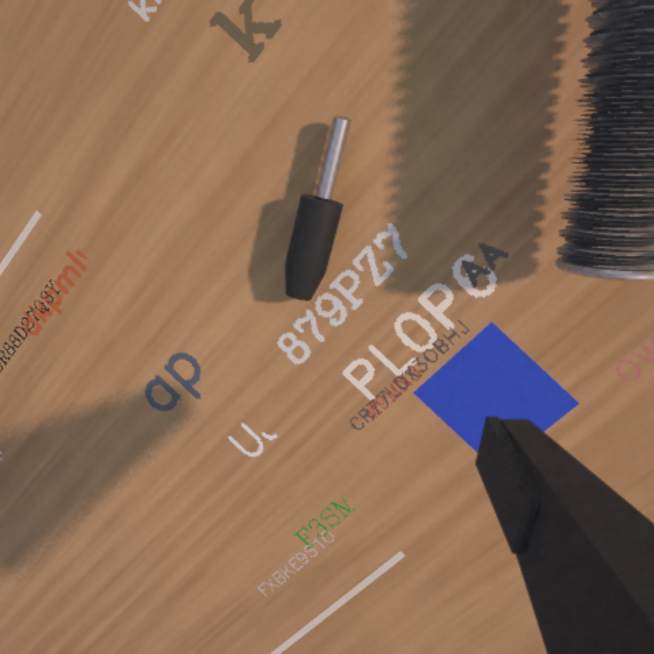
### Is my hand nearer to the point at <94, 296> or to the plug located at <316, 221>? Reply in plain English.
It's the plug located at <316, 221> that's closer.

### How far must you still advance to be level with the point at <131, 0>? Reply in plain English.
8.8 cm from the fingertips.

### Move the end effector until it points at the point at <105, 0> — how far in each direction, sideways and vertical? Reply in plain English.
Approximately 2.7 cm left and 5.4 cm up.

### What's the planar correction from the current tool axis to the point at <131, 0>? Reply in plain English.
Move the gripper 2.1 cm left and 5.4 cm up.

### 20 cm forward along the gripper axis — would that still leave it short of the point at <105, 0>? (yes/no)
No.

